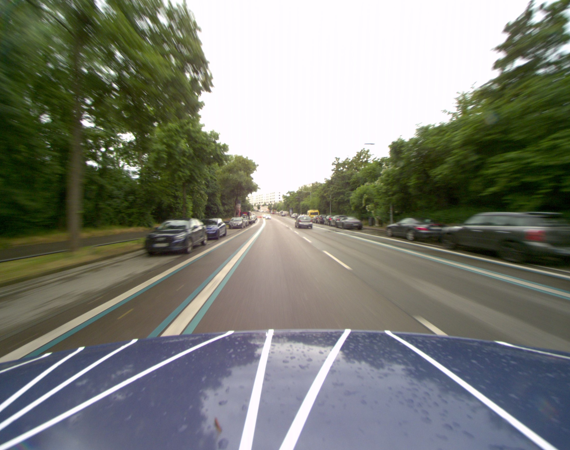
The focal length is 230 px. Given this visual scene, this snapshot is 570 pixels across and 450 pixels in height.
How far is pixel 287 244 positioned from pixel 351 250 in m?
3.54

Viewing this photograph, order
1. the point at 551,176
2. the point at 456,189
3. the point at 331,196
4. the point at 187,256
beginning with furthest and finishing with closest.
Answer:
the point at 331,196, the point at 456,189, the point at 551,176, the point at 187,256

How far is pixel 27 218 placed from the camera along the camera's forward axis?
10947mm

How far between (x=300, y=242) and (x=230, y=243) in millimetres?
4068

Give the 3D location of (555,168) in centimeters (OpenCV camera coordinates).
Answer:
(1075, -227, 968)

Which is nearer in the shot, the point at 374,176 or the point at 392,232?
the point at 392,232

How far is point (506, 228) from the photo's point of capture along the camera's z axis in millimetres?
7811

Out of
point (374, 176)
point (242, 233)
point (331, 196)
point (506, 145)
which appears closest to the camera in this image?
point (506, 145)

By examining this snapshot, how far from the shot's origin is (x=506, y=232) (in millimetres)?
7708

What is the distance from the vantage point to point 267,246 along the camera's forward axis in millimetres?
11659

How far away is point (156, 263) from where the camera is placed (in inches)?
325

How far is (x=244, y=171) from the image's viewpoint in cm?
4519

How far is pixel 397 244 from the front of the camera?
1223cm

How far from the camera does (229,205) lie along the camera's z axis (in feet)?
187

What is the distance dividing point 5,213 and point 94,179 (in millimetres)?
4951

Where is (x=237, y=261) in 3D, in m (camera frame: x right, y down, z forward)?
(-1.76, 1.31, 8.18)

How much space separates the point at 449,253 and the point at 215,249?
33.6 ft

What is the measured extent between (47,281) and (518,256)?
13.4 m

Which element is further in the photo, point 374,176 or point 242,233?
point 374,176

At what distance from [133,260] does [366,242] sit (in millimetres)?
11362

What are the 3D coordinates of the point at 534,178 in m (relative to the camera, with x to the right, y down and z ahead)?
(10.45, -1.96, 10.15)

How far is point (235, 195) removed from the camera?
4213cm

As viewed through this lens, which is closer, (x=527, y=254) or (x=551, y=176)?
(x=527, y=254)
